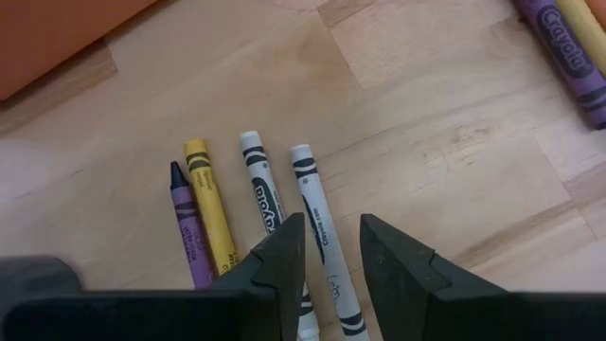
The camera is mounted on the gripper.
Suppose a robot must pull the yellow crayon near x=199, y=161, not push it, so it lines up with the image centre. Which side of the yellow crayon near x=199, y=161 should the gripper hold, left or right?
right
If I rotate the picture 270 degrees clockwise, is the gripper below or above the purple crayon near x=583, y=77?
below
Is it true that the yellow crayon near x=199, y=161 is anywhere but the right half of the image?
yes
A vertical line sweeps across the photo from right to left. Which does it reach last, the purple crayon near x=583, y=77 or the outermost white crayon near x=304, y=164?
the outermost white crayon
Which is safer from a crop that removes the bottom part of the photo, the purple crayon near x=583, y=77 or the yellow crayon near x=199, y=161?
the purple crayon
